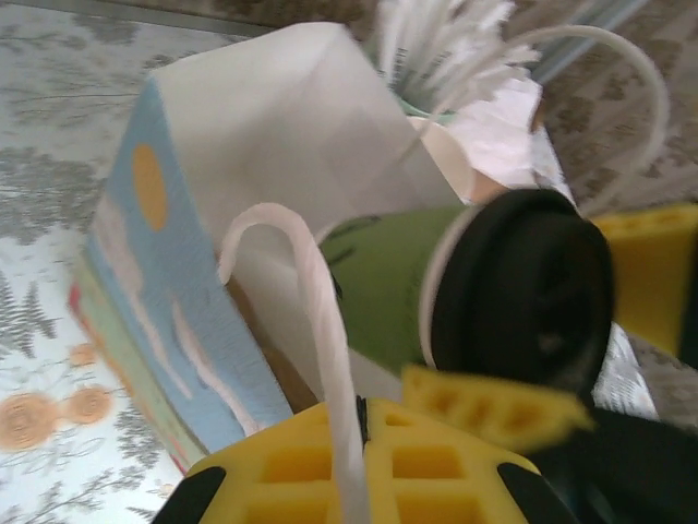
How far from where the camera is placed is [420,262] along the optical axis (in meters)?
0.137

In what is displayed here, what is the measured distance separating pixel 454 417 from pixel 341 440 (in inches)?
1.99

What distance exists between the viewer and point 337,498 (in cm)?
5.6

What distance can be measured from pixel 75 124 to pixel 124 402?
25.7cm

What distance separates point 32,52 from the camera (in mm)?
394

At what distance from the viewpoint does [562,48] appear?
74.1 cm

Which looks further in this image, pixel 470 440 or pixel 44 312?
pixel 44 312

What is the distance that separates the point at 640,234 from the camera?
0.151 m

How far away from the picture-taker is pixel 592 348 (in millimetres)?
148

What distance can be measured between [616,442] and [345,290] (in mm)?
109

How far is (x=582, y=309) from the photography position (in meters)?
0.145

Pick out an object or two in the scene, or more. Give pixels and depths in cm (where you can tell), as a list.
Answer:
- dark-green paper takeout coffee cup (392,289): 14.6 cm
- pale paper gift bag (262,119)

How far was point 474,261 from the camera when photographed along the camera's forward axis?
0.403 feet

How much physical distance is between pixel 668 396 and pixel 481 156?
50.4 centimetres

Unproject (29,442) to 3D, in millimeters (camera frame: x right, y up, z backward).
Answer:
(-237, -132, -308)

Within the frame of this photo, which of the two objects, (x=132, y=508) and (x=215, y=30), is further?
(x=215, y=30)

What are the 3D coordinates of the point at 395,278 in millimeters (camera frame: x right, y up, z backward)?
(15, -6, -146)

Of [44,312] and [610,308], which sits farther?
[44,312]
